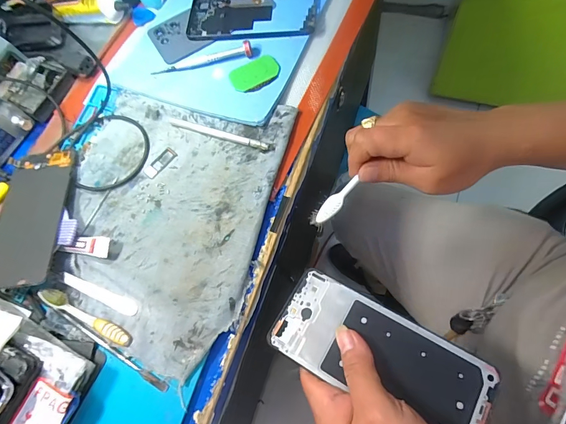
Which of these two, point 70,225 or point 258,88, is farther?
point 258,88

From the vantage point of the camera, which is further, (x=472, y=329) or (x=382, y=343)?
(x=472, y=329)

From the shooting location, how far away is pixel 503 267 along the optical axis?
0.464m

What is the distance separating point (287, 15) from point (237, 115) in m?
0.157

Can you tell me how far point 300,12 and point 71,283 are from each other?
395mm

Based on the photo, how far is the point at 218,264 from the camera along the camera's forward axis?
1.085 ft

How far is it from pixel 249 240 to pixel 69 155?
22.9cm

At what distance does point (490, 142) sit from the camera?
0.285 m

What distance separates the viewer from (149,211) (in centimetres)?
36.2

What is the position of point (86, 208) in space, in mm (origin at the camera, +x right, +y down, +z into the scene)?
(-210, -4, 373)

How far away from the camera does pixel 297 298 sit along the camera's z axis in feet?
0.933

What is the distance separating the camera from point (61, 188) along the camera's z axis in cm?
37.5

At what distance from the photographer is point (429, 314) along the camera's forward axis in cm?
51.7

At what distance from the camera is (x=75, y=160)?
387 millimetres

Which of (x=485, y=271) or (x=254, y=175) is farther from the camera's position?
(x=485, y=271)

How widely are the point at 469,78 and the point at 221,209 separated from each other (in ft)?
3.536

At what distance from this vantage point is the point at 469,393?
239 mm

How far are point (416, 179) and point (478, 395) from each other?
0.543 feet

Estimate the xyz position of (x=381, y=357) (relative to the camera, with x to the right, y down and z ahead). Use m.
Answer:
(0.073, 0.107, 0.257)

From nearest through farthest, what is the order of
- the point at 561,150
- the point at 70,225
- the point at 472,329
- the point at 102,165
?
the point at 561,150 → the point at 70,225 → the point at 102,165 → the point at 472,329

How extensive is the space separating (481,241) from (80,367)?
0.492 m

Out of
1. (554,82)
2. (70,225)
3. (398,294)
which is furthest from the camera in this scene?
(554,82)

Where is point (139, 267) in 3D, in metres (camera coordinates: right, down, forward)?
(-0.140, 0.054, 0.341)
